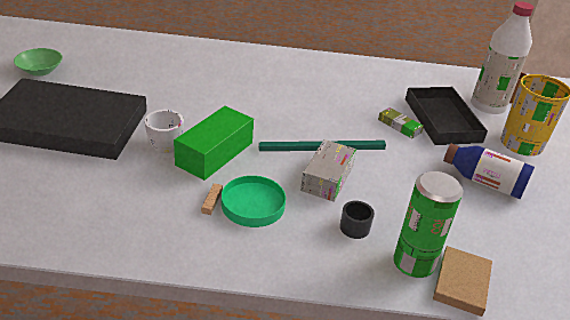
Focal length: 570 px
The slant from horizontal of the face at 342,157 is 0 degrees.
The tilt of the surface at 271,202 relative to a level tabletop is 0 degrees.
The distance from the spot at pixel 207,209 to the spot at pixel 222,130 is 13.5 centimeters.
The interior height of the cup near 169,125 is 4.7 centimeters.
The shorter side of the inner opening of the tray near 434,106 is 8.1 centimeters.
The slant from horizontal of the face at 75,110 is 0 degrees.
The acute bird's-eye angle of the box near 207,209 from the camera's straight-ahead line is 8 degrees.
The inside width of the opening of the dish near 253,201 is 8.5 centimeters.
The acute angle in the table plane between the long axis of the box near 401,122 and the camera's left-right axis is 45 degrees.
